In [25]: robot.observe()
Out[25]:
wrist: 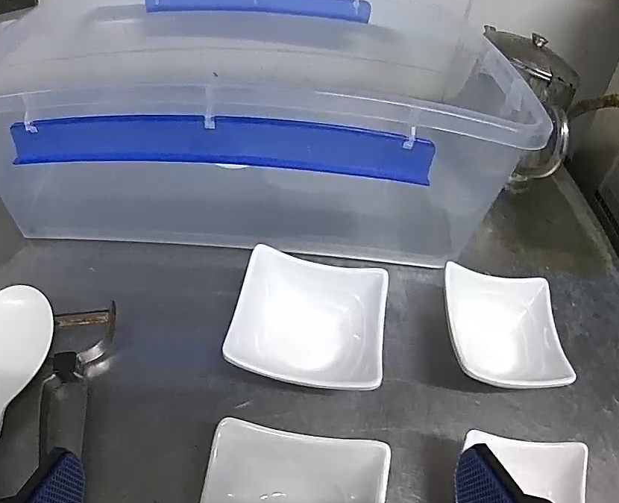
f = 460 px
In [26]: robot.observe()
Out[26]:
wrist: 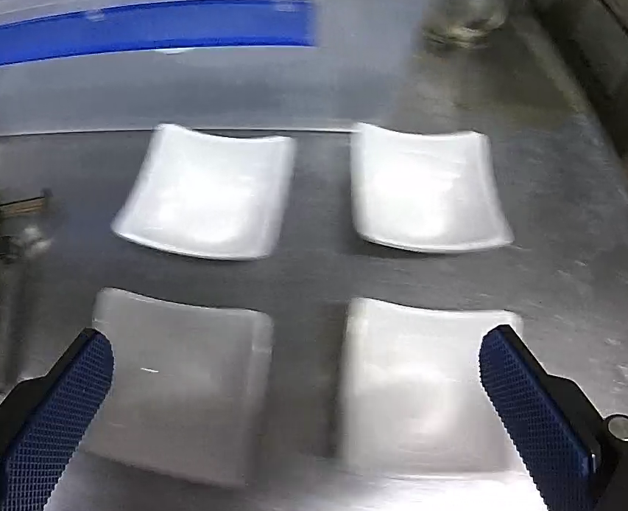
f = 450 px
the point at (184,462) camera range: 199 mm
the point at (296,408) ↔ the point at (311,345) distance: 35 mm
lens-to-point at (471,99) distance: 349 mm
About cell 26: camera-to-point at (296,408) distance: 220 mm
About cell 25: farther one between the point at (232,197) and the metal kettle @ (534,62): The metal kettle @ (534,62)
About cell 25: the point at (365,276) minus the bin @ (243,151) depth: 37 mm
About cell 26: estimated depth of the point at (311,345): 238 mm
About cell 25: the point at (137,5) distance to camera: 454 mm
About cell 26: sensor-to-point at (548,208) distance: 294 mm
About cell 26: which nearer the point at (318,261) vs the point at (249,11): The point at (249,11)
